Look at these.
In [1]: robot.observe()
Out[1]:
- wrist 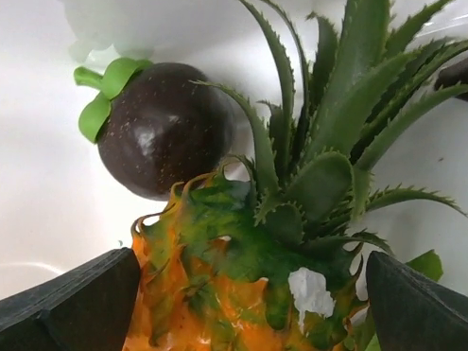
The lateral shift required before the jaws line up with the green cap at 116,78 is 57 millimetres to the left.
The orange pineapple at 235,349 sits 118 millimetres from the camera.
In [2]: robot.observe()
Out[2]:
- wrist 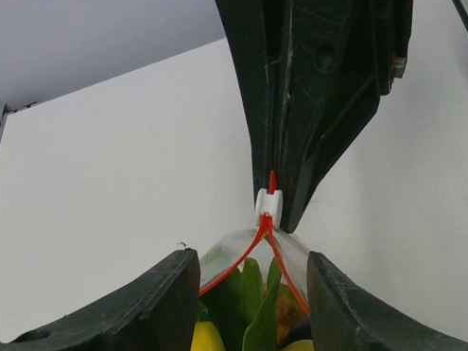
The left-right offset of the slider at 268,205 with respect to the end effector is 7 millimetres to the right.
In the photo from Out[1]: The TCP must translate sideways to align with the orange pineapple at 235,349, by 3 millimetres to the left.
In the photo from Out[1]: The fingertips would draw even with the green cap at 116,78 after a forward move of 69 millimetres.
